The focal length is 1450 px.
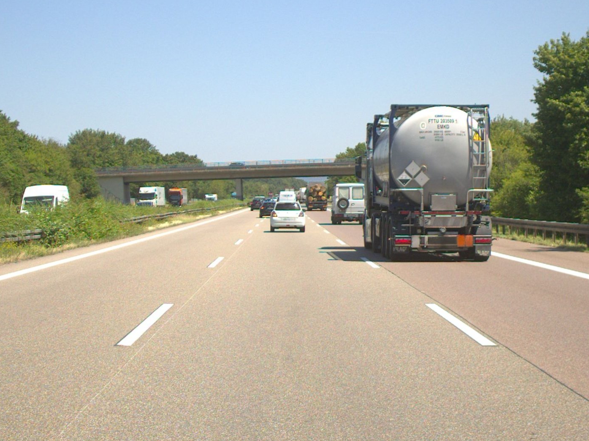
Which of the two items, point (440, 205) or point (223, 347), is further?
point (440, 205)

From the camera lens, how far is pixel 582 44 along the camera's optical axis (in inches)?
2512

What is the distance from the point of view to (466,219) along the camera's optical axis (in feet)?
113

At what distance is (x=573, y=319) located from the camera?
18.3m

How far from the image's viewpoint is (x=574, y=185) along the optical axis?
2482 inches

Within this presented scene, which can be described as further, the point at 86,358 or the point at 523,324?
the point at 523,324

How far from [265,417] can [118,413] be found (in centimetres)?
104

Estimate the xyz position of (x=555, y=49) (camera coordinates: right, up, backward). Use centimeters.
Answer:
(1172, 765, -6497)

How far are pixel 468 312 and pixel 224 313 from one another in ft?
10.7

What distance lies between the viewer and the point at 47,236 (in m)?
45.3

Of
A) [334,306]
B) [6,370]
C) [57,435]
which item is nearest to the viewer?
[57,435]

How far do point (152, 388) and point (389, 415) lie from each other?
234 centimetres

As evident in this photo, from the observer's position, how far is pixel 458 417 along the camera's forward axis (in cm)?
1012

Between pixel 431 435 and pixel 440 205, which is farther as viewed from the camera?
pixel 440 205

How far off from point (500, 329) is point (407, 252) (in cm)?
1805

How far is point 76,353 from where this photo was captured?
46.7ft

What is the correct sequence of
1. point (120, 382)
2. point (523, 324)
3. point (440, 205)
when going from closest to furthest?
point (120, 382) < point (523, 324) < point (440, 205)

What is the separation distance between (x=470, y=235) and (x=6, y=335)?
19854mm

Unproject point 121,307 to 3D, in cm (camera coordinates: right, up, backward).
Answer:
(-238, -120, -1988)

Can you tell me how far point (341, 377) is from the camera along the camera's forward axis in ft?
41.0

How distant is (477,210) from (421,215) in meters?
1.37

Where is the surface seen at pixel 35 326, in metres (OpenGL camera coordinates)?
(-3.08, -1.25, -17.20)

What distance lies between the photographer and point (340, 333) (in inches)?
643
